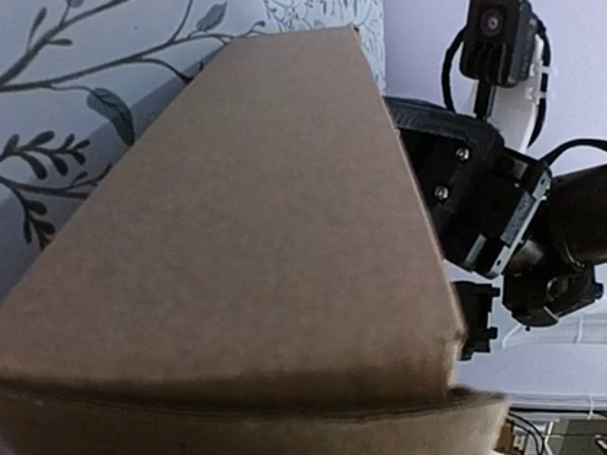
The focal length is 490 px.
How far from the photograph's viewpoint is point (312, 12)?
298 mm

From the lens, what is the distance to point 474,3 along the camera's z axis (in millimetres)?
240

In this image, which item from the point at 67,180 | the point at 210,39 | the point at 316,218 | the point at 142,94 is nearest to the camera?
the point at 316,218

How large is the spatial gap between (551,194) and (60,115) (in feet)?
0.890

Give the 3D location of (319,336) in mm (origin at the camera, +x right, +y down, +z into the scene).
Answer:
(2, 11, 49)

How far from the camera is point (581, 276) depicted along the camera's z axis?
0.314 metres

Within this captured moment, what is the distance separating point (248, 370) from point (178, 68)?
13.1 cm

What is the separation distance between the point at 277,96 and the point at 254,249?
0.207 feet

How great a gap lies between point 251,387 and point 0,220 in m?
0.074

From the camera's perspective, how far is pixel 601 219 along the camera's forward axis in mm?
253

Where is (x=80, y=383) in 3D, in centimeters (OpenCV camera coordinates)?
(-2.3, 1.7, 4.6)

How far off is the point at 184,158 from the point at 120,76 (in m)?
0.054

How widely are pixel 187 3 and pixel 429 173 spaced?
5.34 inches

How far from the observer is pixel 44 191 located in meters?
0.102

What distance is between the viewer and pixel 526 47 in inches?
9.07

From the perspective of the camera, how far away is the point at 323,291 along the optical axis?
0.055m

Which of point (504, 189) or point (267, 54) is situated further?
point (504, 189)

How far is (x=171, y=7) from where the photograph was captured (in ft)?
0.476

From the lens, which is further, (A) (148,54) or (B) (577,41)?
(B) (577,41)

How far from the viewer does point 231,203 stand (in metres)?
0.072

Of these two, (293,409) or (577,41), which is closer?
(293,409)

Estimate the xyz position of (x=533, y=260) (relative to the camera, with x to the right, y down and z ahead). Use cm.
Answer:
(15.3, 2.3, 30.5)

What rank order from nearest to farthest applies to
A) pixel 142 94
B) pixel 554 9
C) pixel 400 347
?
1. pixel 400 347
2. pixel 142 94
3. pixel 554 9
